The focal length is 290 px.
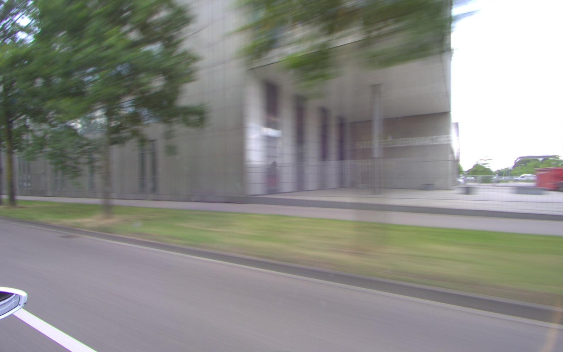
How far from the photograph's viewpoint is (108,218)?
982 cm

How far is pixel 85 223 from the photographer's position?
9.43 meters

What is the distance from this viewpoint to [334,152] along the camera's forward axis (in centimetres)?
2669

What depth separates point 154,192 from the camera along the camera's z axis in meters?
20.5

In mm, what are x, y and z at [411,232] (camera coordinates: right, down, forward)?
(3504, 1333, 7803)

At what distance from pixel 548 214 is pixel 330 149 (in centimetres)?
1732

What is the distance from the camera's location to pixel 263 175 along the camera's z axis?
676 inches

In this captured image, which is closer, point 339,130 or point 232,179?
point 232,179

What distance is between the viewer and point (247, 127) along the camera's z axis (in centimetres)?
1589

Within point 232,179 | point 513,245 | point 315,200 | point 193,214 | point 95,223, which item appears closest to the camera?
point 513,245

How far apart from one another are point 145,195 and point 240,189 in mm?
8955

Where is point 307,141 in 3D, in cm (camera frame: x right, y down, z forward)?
(197, -291, 2207)

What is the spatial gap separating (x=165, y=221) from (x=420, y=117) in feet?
84.9

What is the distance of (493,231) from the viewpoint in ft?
25.6

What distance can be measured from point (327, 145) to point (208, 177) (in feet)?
39.2

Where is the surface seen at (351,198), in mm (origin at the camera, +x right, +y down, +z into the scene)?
(3719, 885, 15322)

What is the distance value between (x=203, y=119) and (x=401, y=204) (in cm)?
925

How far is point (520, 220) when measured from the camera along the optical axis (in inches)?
371

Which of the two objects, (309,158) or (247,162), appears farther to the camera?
(309,158)

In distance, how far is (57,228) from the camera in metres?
9.69

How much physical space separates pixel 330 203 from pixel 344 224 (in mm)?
4305

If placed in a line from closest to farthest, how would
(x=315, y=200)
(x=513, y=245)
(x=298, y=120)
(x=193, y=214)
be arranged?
(x=513, y=245) < (x=193, y=214) < (x=315, y=200) < (x=298, y=120)

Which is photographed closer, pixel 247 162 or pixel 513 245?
pixel 513 245
